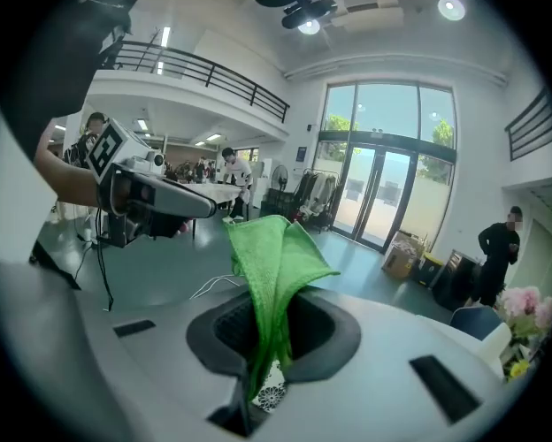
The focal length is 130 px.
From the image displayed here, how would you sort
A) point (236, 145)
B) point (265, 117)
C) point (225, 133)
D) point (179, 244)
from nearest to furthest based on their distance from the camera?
1. point (179, 244)
2. point (265, 117)
3. point (225, 133)
4. point (236, 145)

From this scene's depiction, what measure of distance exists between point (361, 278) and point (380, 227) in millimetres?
1562

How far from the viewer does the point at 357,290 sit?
1.43 meters

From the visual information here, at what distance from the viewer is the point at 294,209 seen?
355.3cm

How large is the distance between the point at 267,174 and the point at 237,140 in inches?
118.75

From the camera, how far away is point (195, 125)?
10.723 ft

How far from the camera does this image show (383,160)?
2317mm

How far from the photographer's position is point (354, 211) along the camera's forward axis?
9.683ft

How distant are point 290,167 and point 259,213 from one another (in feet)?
5.34

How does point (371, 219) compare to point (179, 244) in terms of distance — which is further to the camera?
point (371, 219)

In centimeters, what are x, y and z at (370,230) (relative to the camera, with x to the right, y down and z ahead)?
(217.8, 22.1, 271.5)

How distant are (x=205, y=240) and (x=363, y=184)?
3393mm

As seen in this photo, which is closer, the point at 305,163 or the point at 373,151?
the point at 373,151

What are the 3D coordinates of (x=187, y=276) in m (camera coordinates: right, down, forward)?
(-0.880, 0.552, 1.128)

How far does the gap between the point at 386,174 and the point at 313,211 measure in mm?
1874

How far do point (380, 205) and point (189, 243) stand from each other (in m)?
3.67

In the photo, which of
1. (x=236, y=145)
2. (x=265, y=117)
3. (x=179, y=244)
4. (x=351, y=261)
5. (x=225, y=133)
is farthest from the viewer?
(x=236, y=145)

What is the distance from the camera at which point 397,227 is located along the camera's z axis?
224.7cm

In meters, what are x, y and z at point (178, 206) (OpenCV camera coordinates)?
(-0.116, -0.017, 0.137)

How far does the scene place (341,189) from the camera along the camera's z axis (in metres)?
3.06

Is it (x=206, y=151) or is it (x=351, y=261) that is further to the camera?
(x=206, y=151)

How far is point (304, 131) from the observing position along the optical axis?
10.641ft

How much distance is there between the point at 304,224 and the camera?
11.270 feet
